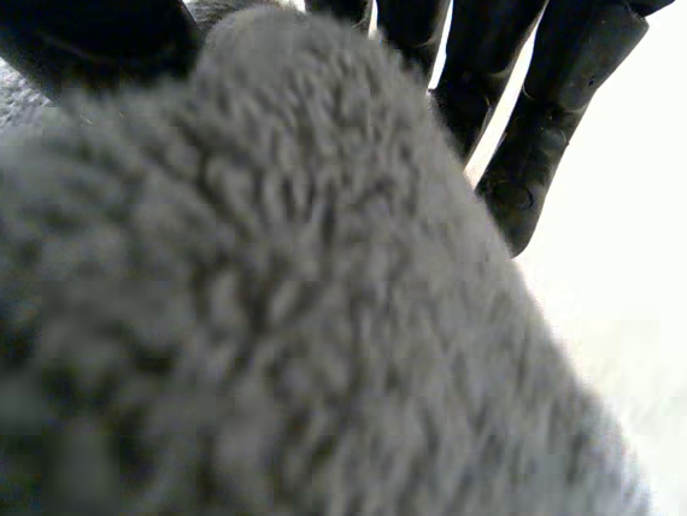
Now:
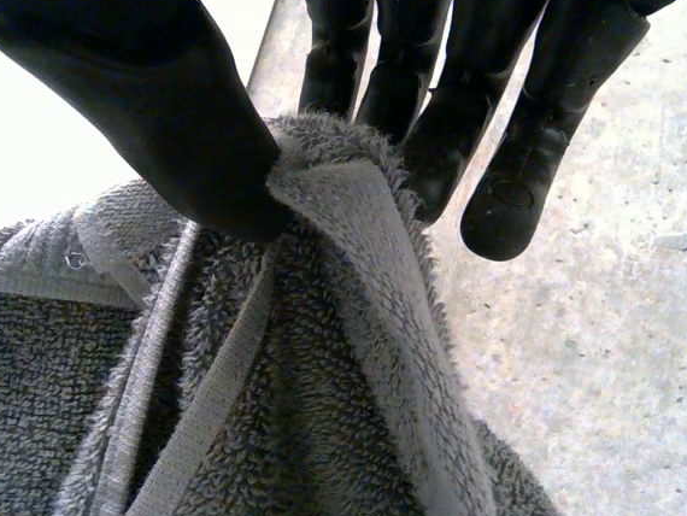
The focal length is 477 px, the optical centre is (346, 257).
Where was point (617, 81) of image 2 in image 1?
[624, 130]
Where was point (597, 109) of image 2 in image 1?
[597, 151]
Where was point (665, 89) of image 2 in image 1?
[668, 153]
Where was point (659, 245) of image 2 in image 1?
[625, 304]
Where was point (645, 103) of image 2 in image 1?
[645, 159]
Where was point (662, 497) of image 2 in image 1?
out of view
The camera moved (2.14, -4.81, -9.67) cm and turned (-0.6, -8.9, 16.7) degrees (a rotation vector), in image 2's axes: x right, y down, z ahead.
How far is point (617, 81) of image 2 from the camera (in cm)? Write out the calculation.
In image 1: (624, 130)
Lens distortion: small
With the camera's turn undone = (624, 130) rotated by (0.6, 8.9, -16.7) degrees = (677, 17)
Shift in y = 17 − 81 = -64 px
Pixels from centre = 17 − 257 = -240 px
Depth = (focal length × move down − pixels from centre × move ahead) / shift = (477 × (-4.81) − (-240) × (-9.67)) / (-64) = (-2294.37 − 2320.8) / (-64) = -4615.17 / (-64) = 72.1 cm
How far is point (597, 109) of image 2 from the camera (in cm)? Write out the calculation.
In image 1: (597, 151)
Lens distortion: small
With the camera's turn undone = (597, 151) rotated by (0.6, 8.9, -16.7) degrees = (653, 49)
Shift in y = 49 − 109 = -60 px
Pixels from centre = 49 − 257 = -208 px
Depth = (focal length × move down − pixels from centre × move ahead) / shift = (477 × (-4.81) − (-208) × (-9.67)) / (-60) = (-2294.37 − 2011.36) / (-60) = -4305.73 / (-60) = 71.8 cm
